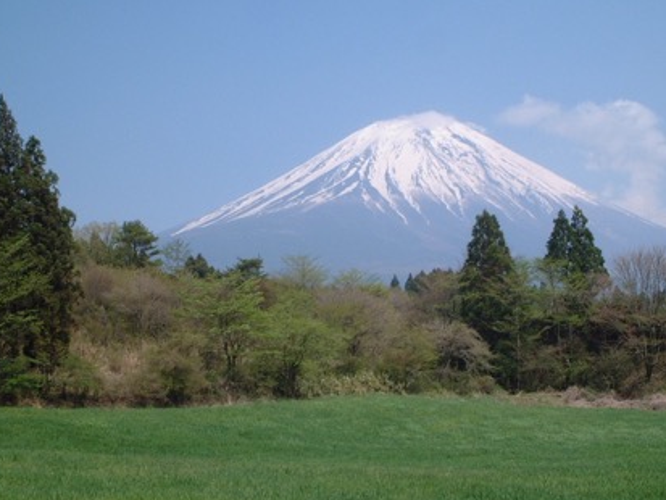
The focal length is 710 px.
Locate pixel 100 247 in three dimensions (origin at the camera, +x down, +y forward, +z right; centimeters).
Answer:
(-13, 6158, -1947)

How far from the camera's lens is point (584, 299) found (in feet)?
184

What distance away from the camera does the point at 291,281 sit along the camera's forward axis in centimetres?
5939

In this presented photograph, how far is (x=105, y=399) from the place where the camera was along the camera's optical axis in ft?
132

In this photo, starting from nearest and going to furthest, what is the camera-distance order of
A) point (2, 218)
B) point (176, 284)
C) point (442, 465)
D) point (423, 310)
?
point (442, 465) → point (2, 218) → point (176, 284) → point (423, 310)

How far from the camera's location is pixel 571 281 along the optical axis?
57273 millimetres

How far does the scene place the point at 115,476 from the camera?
47.0 feet

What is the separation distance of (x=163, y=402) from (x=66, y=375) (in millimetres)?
6070

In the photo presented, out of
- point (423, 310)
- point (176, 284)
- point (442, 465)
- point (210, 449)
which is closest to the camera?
point (442, 465)

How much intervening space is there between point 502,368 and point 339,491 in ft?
149

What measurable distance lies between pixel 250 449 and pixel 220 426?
390 cm

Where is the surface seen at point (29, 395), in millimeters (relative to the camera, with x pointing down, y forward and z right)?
(7613, 37782, -15660)

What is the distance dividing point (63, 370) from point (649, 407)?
3351 centimetres

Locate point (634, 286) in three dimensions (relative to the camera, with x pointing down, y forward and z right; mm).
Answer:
(2855, 54374, 23702)

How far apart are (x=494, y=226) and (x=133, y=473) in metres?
48.0

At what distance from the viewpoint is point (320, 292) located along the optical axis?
2230 inches

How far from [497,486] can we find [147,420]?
1888 cm

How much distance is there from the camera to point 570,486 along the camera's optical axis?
13388mm

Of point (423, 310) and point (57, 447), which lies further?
point (423, 310)

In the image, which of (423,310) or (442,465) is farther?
(423,310)

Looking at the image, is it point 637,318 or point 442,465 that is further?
point 637,318

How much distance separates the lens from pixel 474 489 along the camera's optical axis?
43.3 feet

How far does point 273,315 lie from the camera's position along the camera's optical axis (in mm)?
43939
